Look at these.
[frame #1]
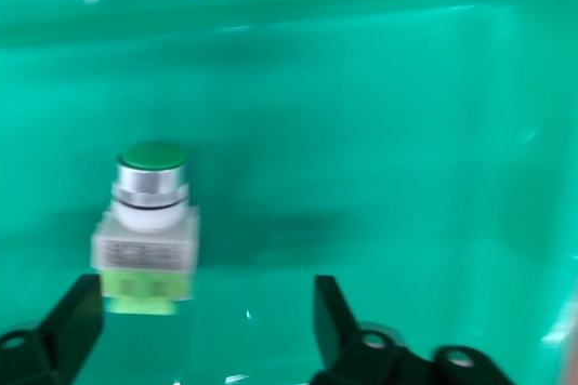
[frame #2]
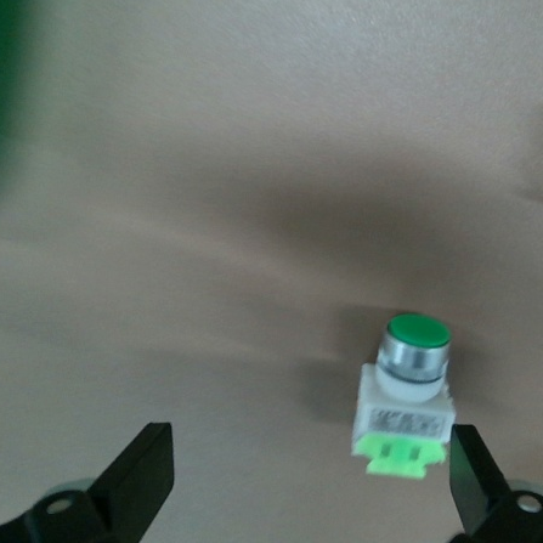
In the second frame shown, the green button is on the right.
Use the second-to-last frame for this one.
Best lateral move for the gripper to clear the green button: right.
